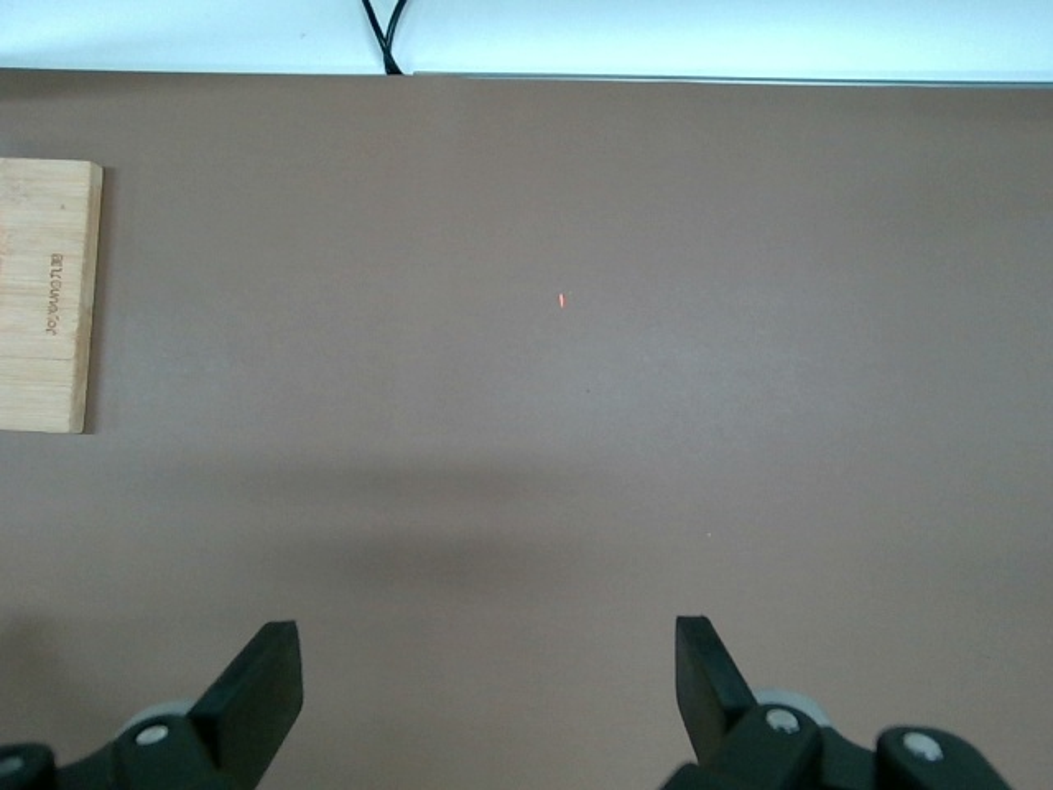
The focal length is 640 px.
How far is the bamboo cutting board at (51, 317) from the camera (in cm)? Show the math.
Physical size ≈ 24.0 cm
Endpoints: (51, 160), (51, 432)
Size in the image = 432 − 160 = 272 px
Depth = focal length × physical size ÷ size in the image = 640 × 24.0 ÷ 272 = 56.5 cm
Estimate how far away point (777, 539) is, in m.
0.532
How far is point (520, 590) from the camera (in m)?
0.540
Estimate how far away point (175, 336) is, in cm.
56.2
